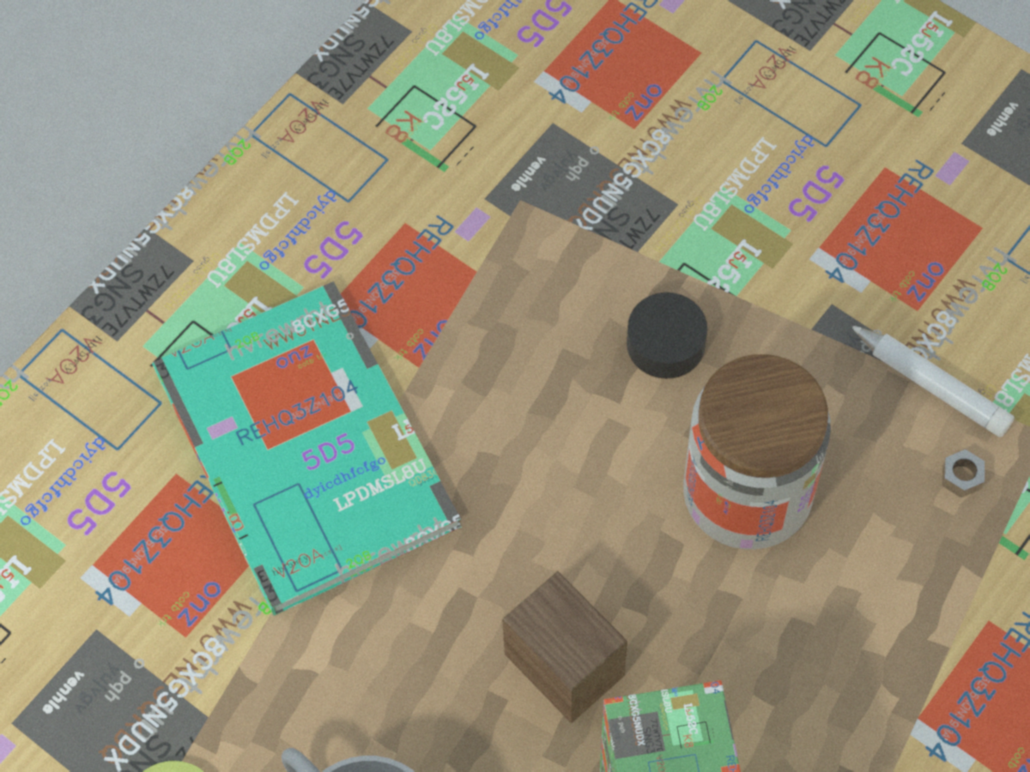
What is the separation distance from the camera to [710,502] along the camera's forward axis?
1.403 m

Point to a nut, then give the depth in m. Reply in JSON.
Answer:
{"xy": [968, 463], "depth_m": 1.467}

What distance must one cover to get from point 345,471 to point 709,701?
1.128ft

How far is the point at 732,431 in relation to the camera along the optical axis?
1346 mm

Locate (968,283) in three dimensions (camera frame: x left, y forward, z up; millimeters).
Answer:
(-315, 1534, 71)

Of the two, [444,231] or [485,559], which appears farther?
[444,231]

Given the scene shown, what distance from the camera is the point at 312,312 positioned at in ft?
4.974

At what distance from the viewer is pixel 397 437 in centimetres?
147.4

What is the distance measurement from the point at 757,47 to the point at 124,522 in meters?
0.576

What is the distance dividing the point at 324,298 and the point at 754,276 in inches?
11.79

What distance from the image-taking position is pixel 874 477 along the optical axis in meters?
1.472

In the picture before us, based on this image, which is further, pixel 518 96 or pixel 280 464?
pixel 518 96

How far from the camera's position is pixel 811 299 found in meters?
1.531

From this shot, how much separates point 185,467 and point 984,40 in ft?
2.164

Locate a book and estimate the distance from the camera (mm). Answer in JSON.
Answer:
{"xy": [305, 447], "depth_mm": 1472}

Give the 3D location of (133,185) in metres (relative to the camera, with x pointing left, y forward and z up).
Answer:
(0.447, 2.585, 0.235)

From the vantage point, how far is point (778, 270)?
5.056ft

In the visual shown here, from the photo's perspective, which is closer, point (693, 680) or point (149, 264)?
point (693, 680)

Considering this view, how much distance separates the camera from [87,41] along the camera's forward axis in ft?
8.772
